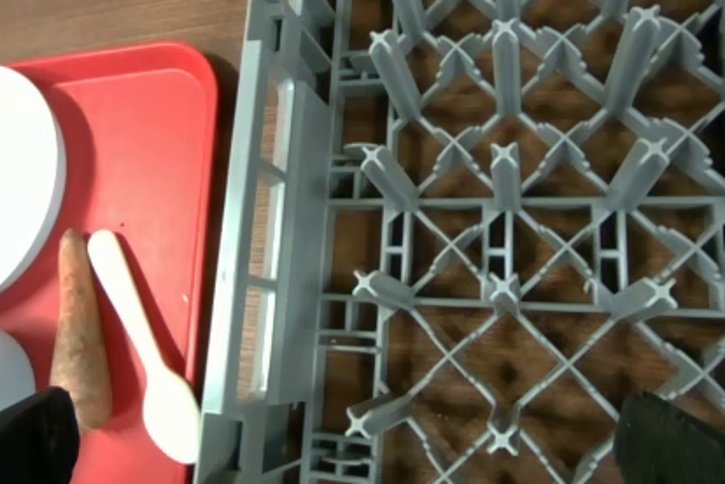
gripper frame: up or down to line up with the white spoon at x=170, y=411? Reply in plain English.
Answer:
Move the gripper down.
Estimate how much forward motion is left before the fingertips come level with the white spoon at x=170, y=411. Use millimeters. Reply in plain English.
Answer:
About 165mm, forward only.
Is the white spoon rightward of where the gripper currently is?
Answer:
no
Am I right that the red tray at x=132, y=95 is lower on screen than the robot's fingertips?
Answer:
No.
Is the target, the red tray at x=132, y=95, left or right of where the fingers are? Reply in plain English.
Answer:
Left, as far as I can tell.
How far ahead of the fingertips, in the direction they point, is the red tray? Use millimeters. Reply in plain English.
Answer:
318mm forward.
